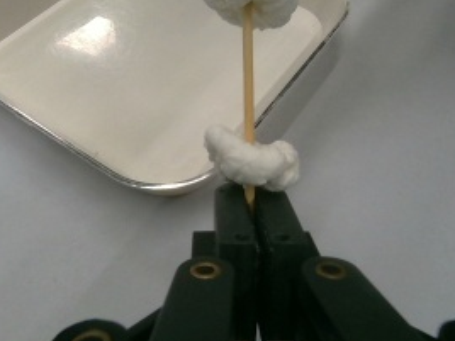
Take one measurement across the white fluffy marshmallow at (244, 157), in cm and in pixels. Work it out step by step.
Actual span ≈ 2.1 cm
Opposite edges: (208, 149), (297, 171)
Apparent span = √((297 - 208)² + (171 - 149)²) = 92 px
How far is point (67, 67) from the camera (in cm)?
17.8
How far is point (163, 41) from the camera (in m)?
0.186
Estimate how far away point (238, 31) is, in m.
0.189
